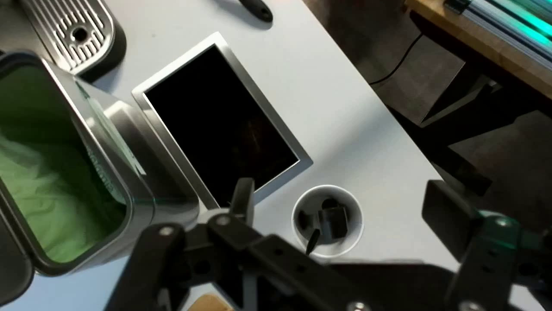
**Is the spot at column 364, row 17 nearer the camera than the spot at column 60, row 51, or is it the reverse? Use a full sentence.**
Between the spot at column 60, row 51 and the spot at column 364, row 17, the nearer to the camera turns out to be the spot at column 60, row 51.

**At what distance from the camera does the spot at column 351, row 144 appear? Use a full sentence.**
The depth of the spot at column 351, row 144 is 20.4in.

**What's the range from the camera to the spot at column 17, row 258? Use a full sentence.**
From the lens, the spot at column 17, row 258 is about 11.6in away.

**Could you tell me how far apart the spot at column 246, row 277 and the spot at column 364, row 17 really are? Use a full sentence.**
The vector from the spot at column 246, row 277 to the spot at column 364, row 17 has a length of 61.5in.

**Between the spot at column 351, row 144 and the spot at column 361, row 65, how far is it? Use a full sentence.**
As the crow flies, the spot at column 361, row 65 to the spot at column 351, row 144 is 39.7in.

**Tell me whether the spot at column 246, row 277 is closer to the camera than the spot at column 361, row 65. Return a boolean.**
true

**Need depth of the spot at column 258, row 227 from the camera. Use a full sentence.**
From the lens, the spot at column 258, row 227 is about 20.1in away.

